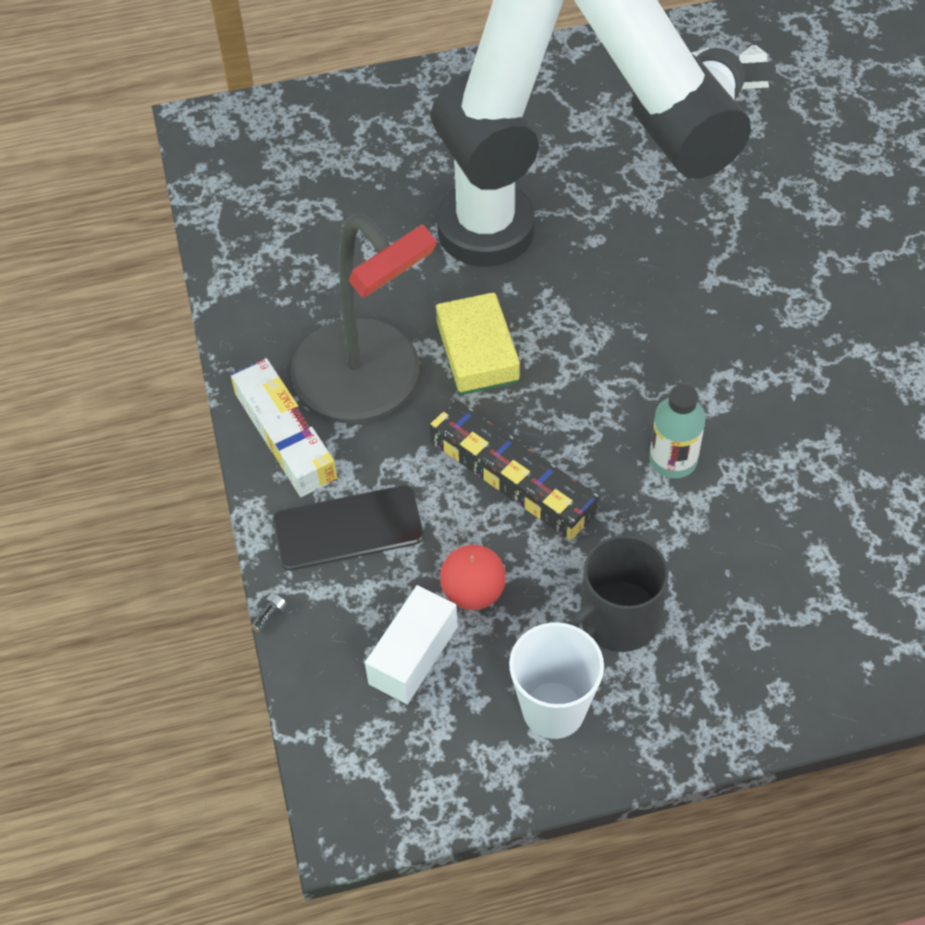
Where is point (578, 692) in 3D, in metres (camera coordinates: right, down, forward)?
(0.116, 0.230, 1.477)

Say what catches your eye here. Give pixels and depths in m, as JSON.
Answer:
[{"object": "bolt", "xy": [270, 610], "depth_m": 1.533}, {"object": "mug", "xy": [622, 584], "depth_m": 1.553}]

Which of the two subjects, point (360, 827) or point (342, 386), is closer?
point (360, 827)

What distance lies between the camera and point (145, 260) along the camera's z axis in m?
2.954

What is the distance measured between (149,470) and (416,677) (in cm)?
131.5

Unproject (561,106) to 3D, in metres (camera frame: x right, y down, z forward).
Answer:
(0.133, -0.477, 1.974)

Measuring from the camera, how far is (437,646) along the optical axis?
1.493 meters

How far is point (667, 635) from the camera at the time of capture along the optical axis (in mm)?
1523

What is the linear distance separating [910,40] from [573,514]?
3.074ft

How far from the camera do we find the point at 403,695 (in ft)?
4.823

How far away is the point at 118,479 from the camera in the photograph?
2655 mm

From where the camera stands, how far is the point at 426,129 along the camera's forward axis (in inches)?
77.03

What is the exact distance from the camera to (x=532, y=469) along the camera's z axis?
1598 mm

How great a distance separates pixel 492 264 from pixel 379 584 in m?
0.462

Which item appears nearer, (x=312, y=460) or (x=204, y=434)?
(x=312, y=460)

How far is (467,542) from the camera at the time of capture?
1.592 meters

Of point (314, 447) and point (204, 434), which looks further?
point (204, 434)

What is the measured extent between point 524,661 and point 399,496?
0.893 feet
